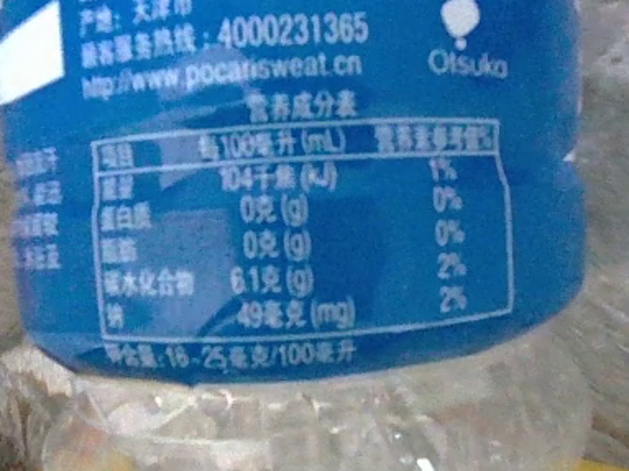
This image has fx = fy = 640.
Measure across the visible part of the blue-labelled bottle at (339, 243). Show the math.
Real size ≈ 6.4 cm
Edges: (14, 252), (582, 238)
Size in the image = √((582 − 14)² + (252 − 238)²) = 568 px
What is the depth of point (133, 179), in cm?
6.0
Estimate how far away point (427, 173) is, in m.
0.061
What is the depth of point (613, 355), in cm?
9.5
